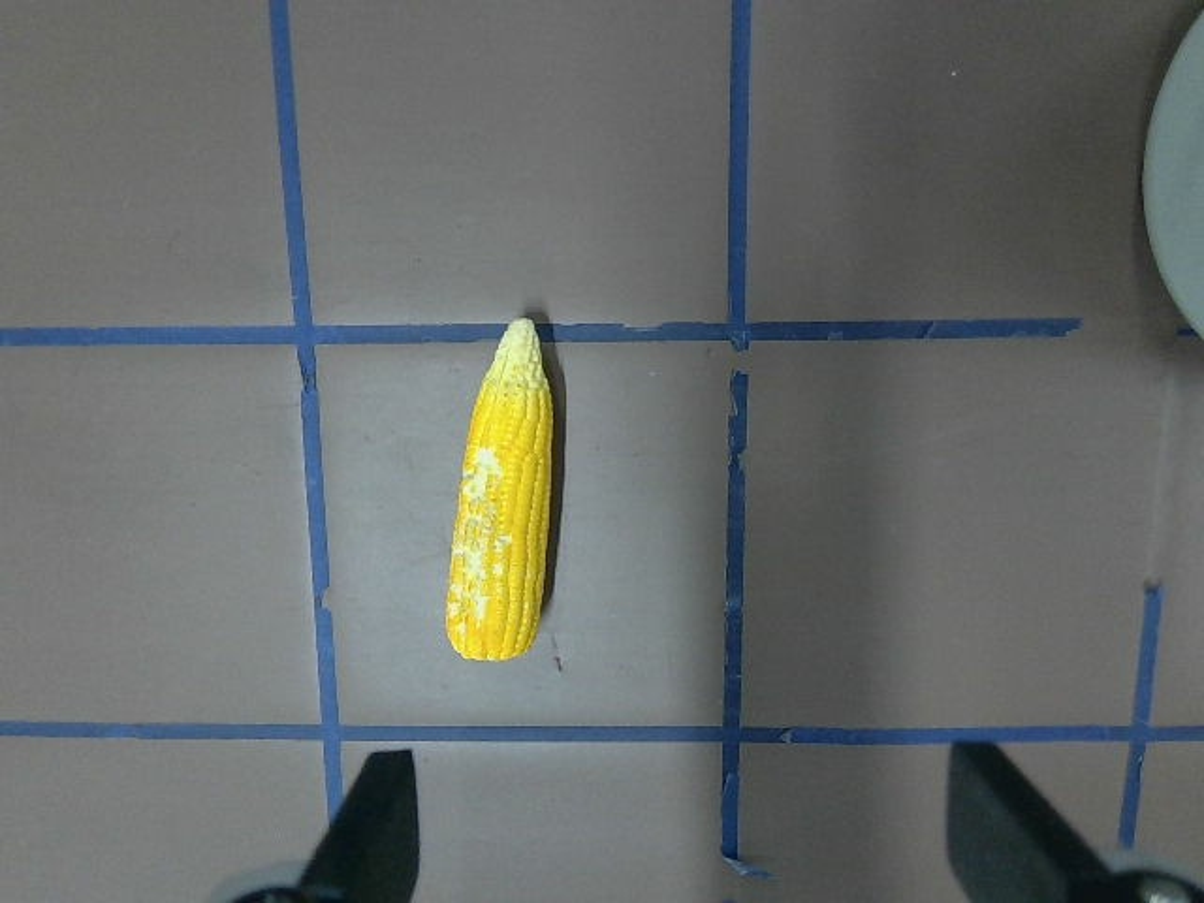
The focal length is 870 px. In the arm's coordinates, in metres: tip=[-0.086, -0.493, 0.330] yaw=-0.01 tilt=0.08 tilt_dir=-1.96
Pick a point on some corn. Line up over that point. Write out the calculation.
Corn: at (499, 537)
Going straight down, the gripper lands at: (646, 452)
Gap right in the image ≈ -0.079 m
Gap up in the image ≈ -0.039 m
Image right, in the arm's axes = (cos(yaw), sin(yaw)) = (cos(-0.01), sin(-0.01)) = (1.000, -0.010)
Image up, in the arm's axes = (-sin(yaw), cos(yaw)) = (0.010, 1.000)
Move = gap right × image right + gap up × image up = -0.079 × (1.000, -0.010) + (-0.039) × (0.010, 1.000) = (-0.079, -0.038) m
Goal = tip + move = (-0.086, -0.493) + (-0.079, -0.038) = (-0.165, -0.531) m
Distance to move = √((-0.079)² + (-0.038)²) = 0.088 m
Lined up before moving (within 0.02 m)? 0.088 ≥ 0.02, so no
